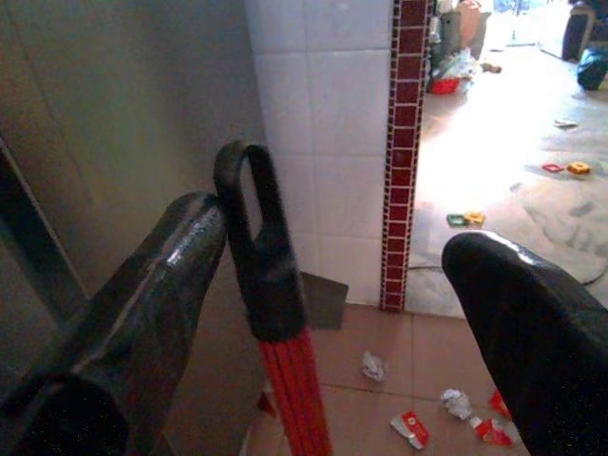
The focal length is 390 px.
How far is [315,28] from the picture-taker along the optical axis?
794 millimetres

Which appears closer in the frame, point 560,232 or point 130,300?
point 130,300

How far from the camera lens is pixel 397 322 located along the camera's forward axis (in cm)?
107.8

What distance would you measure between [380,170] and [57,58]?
69.2 centimetres

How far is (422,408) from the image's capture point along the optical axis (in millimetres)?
872

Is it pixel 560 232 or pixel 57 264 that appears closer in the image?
pixel 57 264

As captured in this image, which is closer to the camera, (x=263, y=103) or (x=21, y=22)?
(x=21, y=22)

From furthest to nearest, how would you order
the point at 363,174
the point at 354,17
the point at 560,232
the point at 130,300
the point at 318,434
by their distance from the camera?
the point at 560,232
the point at 363,174
the point at 354,17
the point at 318,434
the point at 130,300

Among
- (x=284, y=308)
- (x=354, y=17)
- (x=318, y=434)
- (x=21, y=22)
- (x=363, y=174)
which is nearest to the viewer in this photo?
(x=284, y=308)

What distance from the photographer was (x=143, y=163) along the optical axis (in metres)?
0.470

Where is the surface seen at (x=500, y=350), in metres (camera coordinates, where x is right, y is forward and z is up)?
(0.040, 0.080, -0.026)

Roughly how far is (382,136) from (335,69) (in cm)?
17.6

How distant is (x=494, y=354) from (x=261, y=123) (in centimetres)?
81.1

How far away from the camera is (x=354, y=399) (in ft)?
2.955

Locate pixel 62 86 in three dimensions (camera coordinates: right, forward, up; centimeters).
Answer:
(-22.5, 36.0, 12.6)

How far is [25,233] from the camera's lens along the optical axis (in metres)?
0.346

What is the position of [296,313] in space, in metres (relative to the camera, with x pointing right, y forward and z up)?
(-0.003, 0.114, -0.027)

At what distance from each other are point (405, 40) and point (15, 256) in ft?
2.387

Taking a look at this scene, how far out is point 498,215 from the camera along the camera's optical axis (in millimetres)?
1473

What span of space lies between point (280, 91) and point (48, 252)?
2.099 ft

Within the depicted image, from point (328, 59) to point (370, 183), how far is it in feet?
0.977

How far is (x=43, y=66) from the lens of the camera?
34.1cm

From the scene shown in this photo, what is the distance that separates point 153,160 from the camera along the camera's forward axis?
488mm
